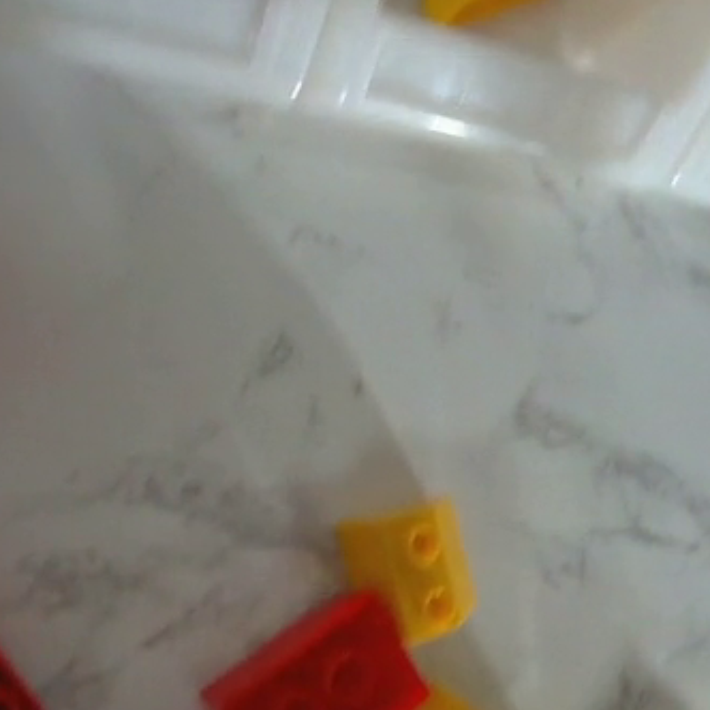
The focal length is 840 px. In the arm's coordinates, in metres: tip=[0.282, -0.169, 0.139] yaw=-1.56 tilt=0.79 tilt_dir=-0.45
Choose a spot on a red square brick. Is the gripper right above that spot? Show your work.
Red square brick: pixel (321, 693)
Where the gripper would land: (110, 607)
Gap right in the picture ≈ 0.049 m
Gap up in the picture ≈ -0.020 m
Picture right, in the arm's axes = (cos(yaw), sin(yaw)) = (cos(-1.56), sin(-1.56)) = (0.011, -1.000)
Picture up, in the arm's axes = (-sin(yaw), cos(yaw)) = (1.000, 0.011)
Move = gap right * picture right + gap up * picture up = 0.049 * (0.011, -1.000) + (-0.020) * (1.000, 0.011) = (-0.019, -0.049) m
Target = tip + move = (0.282, -0.169) + (-0.019, -0.049) = (0.263, -0.218) m
Length of the move = sqrt((-0.019)^2 + (-0.049)^2) = 0.053 m
Lined up (within 0.02 m)? 0.053 >= 0.02, so no
